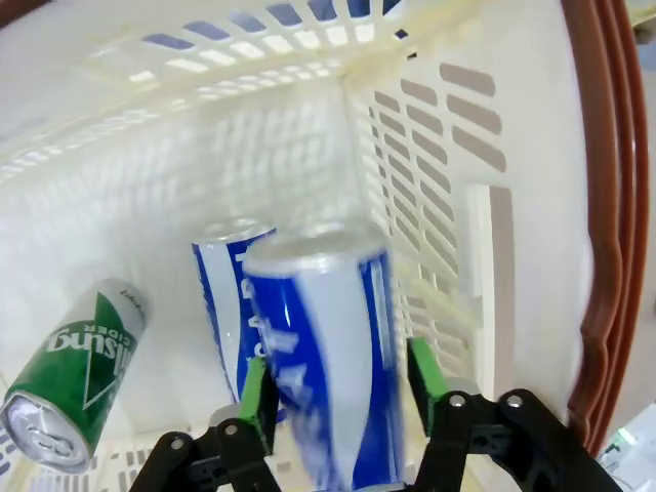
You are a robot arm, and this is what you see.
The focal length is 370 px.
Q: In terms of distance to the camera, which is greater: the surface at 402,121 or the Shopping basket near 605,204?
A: the surface at 402,121
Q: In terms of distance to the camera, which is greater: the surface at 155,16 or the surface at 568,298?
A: the surface at 568,298
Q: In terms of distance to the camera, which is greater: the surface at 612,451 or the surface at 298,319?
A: the surface at 612,451
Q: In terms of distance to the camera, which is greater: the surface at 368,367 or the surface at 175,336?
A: the surface at 175,336
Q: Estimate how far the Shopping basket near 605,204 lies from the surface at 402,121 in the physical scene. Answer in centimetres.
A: 12.3 cm
